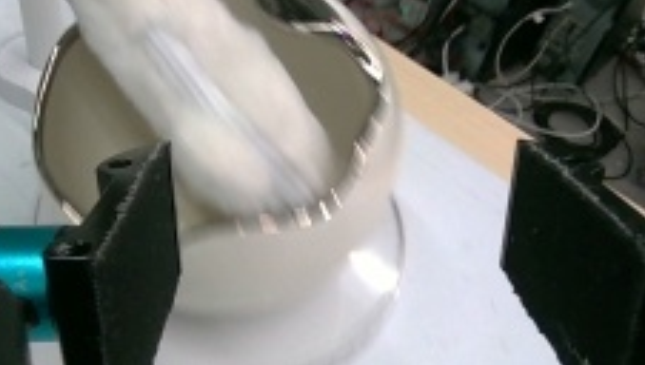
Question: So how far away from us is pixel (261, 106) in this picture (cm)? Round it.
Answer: 18 cm

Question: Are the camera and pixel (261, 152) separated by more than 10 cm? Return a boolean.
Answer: true

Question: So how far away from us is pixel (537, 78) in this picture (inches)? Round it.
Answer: 65 in

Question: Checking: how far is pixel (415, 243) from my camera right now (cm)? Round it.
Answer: 31 cm

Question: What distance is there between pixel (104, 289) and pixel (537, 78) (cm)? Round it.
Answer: 171 cm

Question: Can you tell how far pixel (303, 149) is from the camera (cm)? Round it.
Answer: 19 cm

